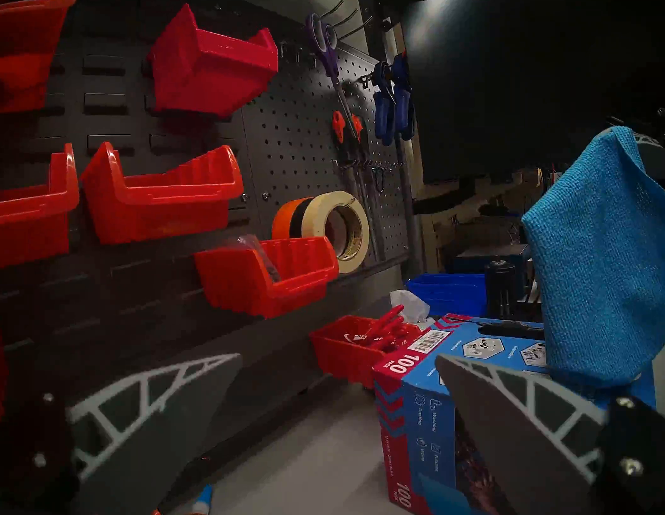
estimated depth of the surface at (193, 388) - 8 cm.
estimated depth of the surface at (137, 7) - 33 cm.
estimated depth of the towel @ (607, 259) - 17 cm.
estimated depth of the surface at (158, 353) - 35 cm.
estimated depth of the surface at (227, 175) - 27 cm.
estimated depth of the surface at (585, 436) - 6 cm.
